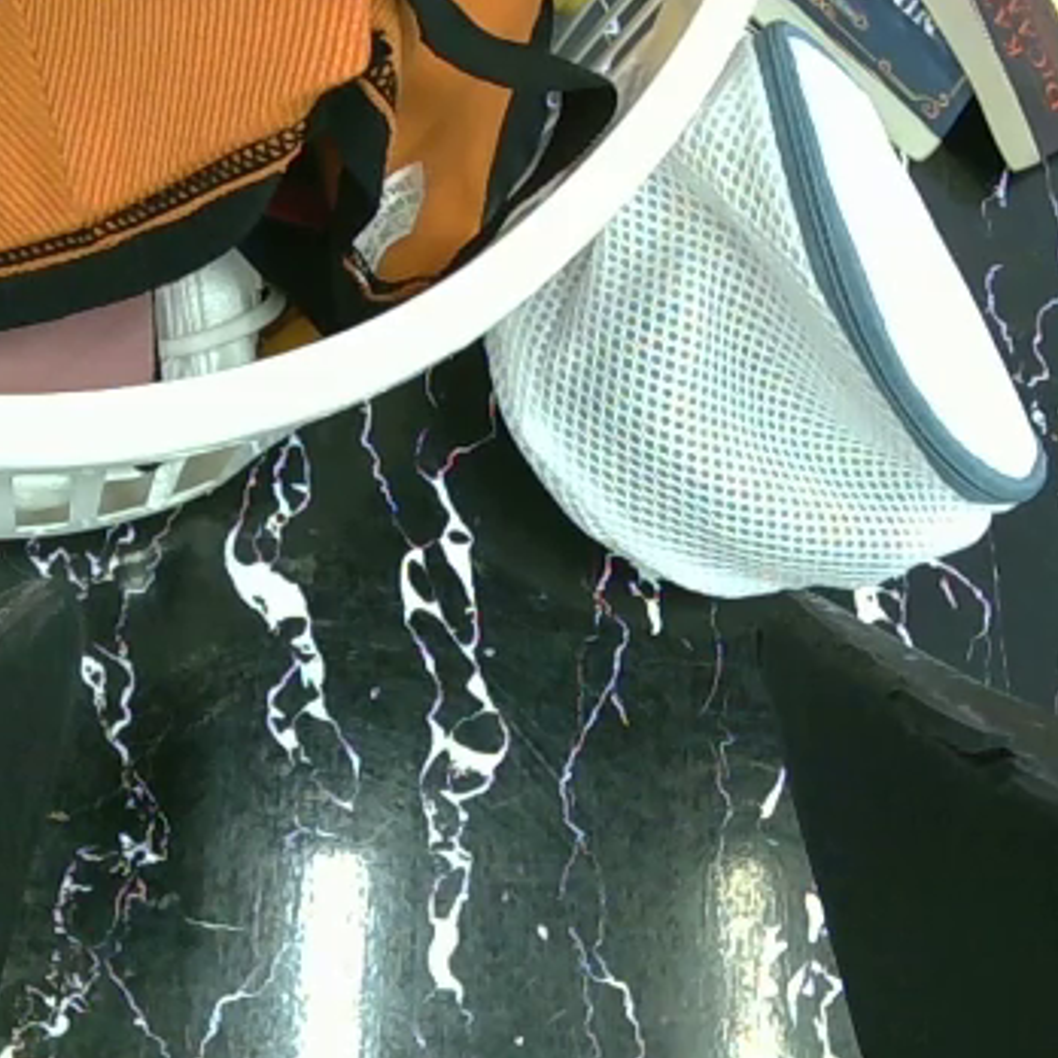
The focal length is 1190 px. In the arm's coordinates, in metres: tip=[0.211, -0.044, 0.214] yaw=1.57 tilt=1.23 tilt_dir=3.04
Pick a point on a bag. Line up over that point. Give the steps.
Bag: at (755, 393)
Where the gripper would land: (217, 757)
Offset right in the picture: about 0.135 m
Offset up in the picture: about 0.099 m
Picture right, in the arm's axes = (cos(yaw), sin(yaw)) = (cos(1.57), sin(1.57)) = (0.001, 1.000)
Picture up, in the arm's axes = (-sin(yaw), cos(yaw)) = (-1.000, 0.001)
Move = offset right * picture right + offset up * picture up = 0.135 * (0.001, 1.000) + 0.099 * (-1.000, 0.001) = (-0.099, 0.135) m
Goal = tip + move = (0.211, -0.044) + (-0.099, 0.135) = (0.112, 0.091) m
Distance to move = sqrt((-0.099)^2 + 0.135^2) = 0.167 m
Already lined up (within 0.02 m)? 0.167 >= 0.02, so no
